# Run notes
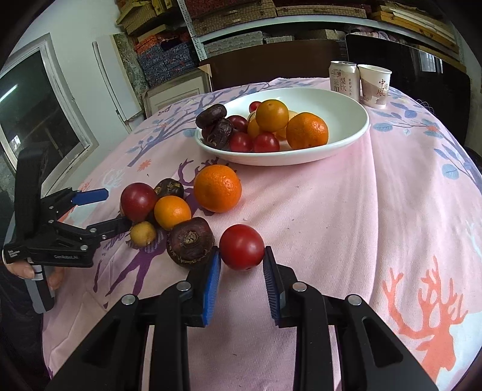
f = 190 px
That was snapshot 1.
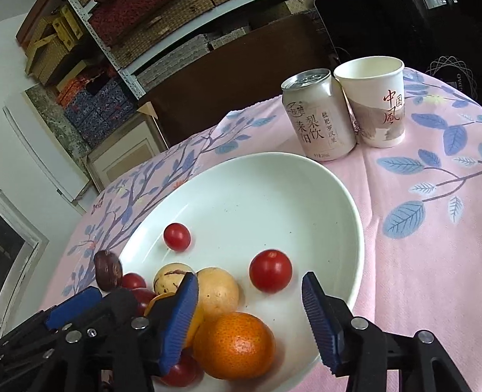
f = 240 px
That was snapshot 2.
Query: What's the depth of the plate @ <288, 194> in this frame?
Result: Around 217 mm.
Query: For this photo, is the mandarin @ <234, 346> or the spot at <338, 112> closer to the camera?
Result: That would be the mandarin @ <234, 346>.
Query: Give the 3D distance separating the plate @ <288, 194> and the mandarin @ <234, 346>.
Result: About 147 mm, straight-line.
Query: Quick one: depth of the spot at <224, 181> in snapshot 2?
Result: About 274 mm from the camera.
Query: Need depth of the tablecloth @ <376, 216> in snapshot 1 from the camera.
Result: It's 129 mm away.
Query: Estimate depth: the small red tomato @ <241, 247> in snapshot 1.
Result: Looks like 109 mm.
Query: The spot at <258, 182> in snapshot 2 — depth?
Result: 250 mm, roughly.
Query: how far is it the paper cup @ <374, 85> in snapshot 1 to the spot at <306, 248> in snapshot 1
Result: Close to 332 mm.
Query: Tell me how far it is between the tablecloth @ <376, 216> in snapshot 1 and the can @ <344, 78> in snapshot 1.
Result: Looks like 282 mm.
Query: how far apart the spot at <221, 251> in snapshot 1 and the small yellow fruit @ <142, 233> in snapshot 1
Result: 98 mm or so.
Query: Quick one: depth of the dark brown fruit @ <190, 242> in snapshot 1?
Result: The depth is 143 mm.
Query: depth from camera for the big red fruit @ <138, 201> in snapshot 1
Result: The depth is 158 mm.
